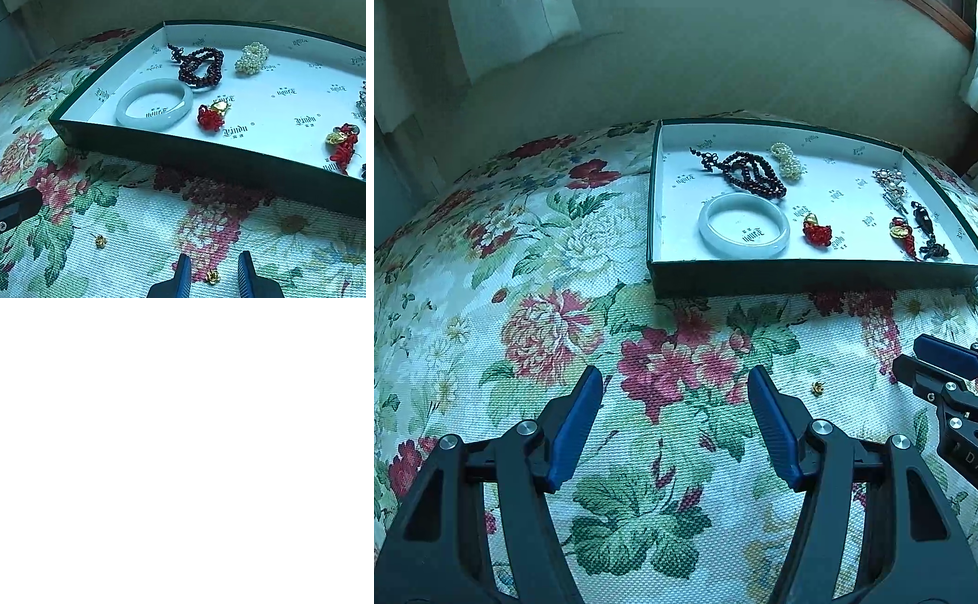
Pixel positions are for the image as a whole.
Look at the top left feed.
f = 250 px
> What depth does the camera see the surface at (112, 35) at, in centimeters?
about 49.0 centimeters
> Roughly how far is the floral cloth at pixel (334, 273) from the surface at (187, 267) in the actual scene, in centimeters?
about 8.2 centimeters
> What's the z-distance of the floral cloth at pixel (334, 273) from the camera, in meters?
about 0.104 meters
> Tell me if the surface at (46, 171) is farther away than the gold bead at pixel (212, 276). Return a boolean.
true
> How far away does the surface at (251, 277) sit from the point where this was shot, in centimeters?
about 8.4 centimeters
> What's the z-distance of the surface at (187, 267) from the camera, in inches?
about 3.8 inches
